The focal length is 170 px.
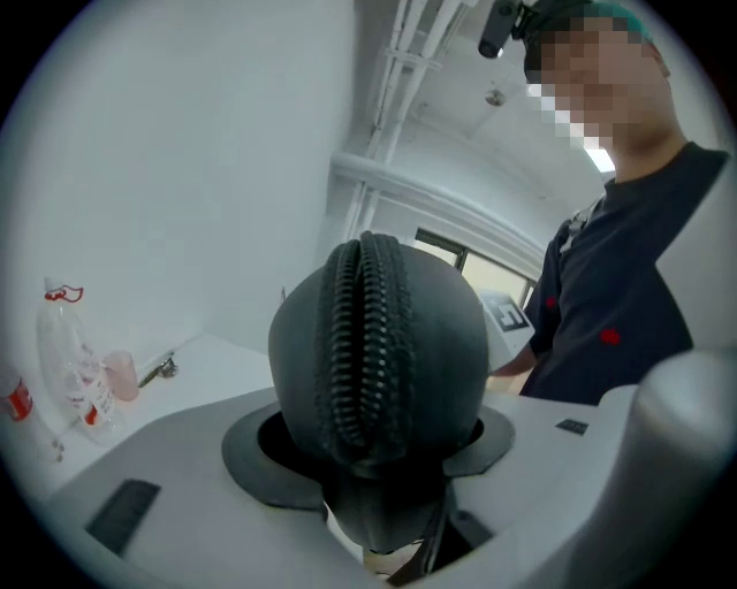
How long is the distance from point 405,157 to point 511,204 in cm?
177.0

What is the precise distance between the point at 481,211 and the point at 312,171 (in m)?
1.856

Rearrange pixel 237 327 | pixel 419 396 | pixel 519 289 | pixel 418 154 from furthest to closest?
1. pixel 519 289
2. pixel 418 154
3. pixel 237 327
4. pixel 419 396

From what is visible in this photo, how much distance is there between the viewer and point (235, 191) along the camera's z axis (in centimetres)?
47.9

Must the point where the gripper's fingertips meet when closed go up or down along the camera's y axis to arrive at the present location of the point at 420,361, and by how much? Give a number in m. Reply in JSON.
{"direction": "up", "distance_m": 0.024}

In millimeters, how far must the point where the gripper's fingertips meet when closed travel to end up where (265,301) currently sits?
1154

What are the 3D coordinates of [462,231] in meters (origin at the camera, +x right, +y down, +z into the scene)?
(1.351, -0.907, 2.288)

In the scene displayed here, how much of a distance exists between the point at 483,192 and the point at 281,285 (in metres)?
2.681

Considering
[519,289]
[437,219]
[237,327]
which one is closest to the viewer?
[237,327]

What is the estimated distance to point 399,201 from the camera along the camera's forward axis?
1.986 meters

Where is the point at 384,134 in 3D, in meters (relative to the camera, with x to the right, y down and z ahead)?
(0.162, -1.817, 1.558)

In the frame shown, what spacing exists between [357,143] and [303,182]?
45.73 inches

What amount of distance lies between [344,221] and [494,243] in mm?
2316

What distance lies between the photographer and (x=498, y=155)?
5.950ft

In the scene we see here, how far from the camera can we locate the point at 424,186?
158.3 centimetres

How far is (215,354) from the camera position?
433 millimetres

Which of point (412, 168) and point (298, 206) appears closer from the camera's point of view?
point (298, 206)

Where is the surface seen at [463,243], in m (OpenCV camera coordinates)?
(1.392, -0.751, 2.351)

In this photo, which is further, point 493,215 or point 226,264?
point 493,215

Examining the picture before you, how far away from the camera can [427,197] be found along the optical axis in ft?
5.557

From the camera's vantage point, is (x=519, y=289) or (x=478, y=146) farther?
(x=519, y=289)

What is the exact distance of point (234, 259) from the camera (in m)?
0.611

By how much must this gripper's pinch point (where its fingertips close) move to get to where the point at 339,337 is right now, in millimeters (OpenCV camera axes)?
(-21, -35, -38)

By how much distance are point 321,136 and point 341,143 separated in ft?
2.109

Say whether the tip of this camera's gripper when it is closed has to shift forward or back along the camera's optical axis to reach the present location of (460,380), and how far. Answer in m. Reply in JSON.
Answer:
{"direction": "back", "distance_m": 0.038}

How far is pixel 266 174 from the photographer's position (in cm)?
61.9

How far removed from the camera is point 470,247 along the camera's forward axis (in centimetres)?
242.2
